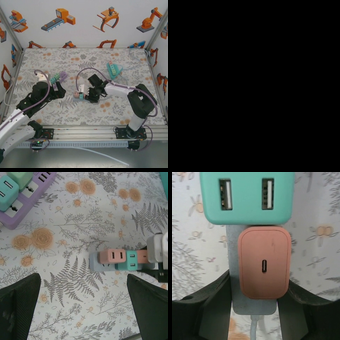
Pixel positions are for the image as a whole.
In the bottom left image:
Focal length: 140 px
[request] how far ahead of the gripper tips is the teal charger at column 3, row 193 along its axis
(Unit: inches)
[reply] 4.8 in
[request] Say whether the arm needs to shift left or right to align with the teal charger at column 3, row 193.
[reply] Left
